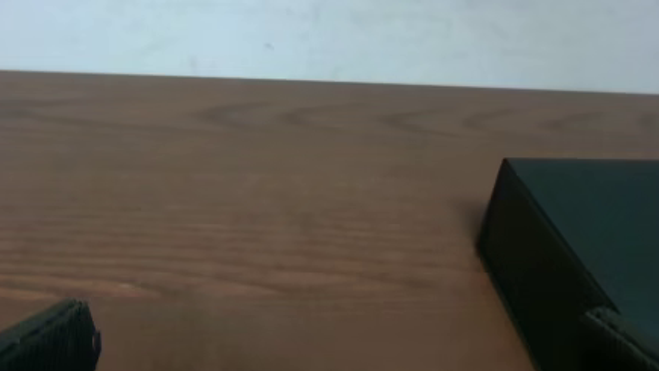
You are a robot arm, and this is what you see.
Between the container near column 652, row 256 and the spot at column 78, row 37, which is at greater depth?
the spot at column 78, row 37
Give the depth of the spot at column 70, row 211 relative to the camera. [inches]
14.8 inches
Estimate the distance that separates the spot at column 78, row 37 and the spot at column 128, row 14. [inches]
2.6 inches
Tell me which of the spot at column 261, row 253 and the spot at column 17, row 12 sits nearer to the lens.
the spot at column 261, row 253
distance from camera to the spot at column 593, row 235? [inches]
10.5 inches
